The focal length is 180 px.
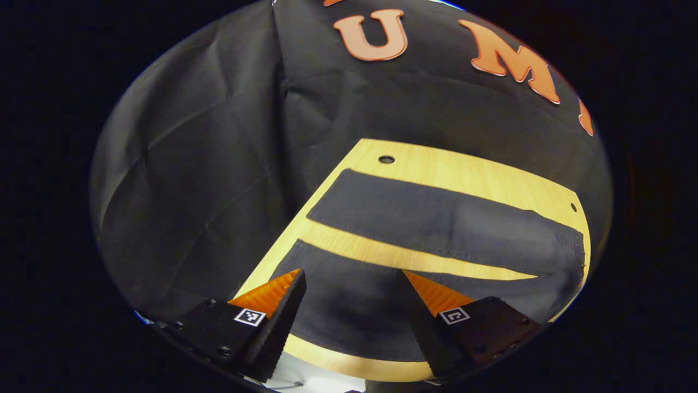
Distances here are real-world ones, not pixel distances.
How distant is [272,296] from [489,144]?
0.732 metres

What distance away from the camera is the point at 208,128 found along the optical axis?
440 mm

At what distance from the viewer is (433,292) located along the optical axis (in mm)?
103

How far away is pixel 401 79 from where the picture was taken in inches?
18.15

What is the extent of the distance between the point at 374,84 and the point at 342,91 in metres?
0.141

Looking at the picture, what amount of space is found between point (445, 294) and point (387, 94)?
67.7 centimetres

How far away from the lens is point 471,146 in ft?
1.653

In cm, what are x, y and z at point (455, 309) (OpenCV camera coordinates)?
(6.5, 7.7, 7.1)

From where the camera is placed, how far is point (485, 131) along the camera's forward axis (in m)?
0.425

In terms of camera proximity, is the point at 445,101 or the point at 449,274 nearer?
the point at 449,274

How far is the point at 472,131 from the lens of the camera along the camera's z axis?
0.460 m

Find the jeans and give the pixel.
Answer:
[436,221]

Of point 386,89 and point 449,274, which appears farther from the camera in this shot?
point 386,89

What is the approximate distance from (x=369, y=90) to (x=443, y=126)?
1.026ft

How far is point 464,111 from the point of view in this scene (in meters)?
0.426

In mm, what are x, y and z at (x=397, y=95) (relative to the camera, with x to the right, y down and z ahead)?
(180, -427, 514)

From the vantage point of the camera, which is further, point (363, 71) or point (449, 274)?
point (363, 71)

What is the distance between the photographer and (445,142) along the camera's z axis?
555mm
